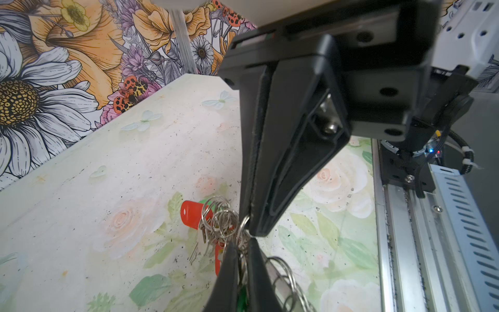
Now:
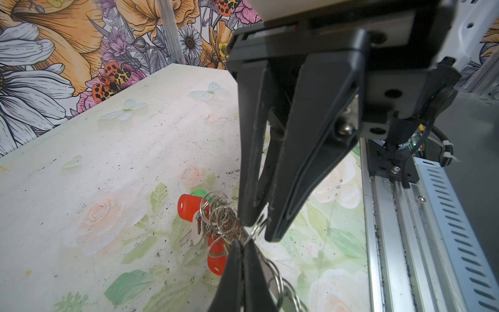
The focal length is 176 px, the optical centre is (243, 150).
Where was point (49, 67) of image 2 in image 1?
[77, 84]
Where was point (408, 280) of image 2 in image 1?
[423, 293]
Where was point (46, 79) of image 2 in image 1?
[74, 96]
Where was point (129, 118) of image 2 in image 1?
[147, 129]
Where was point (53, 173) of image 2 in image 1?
[82, 182]
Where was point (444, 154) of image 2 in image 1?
[463, 161]
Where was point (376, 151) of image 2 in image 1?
[390, 159]
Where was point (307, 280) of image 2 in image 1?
[318, 290]
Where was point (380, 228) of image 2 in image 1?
[393, 239]
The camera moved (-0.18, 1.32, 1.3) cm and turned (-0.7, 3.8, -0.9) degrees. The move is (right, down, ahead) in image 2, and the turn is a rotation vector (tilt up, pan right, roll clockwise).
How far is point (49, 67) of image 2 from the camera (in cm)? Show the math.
Match in image 1: (77, 84)
Lens distortion: small, but non-square pixels can throw off triangulation
Estimated depth ≈ 44.6 cm
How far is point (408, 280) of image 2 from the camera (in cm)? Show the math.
Match in image 1: (423, 293)
Lens distortion: small, but non-square pixels can throw off triangulation
Estimated depth ≈ 20.8 cm
